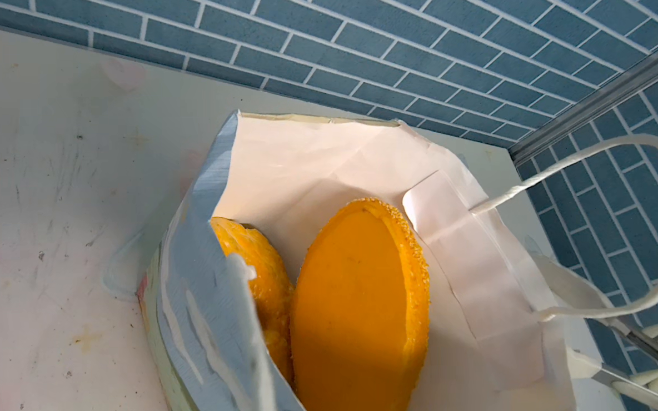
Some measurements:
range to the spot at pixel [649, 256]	761 millimeters
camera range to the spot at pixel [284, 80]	600 millimeters
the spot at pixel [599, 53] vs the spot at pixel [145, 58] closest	The spot at pixel [145, 58]
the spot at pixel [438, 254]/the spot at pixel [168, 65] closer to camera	The spot at pixel [438, 254]
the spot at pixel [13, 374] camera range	267 millimeters
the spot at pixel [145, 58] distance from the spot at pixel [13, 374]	393 millimeters
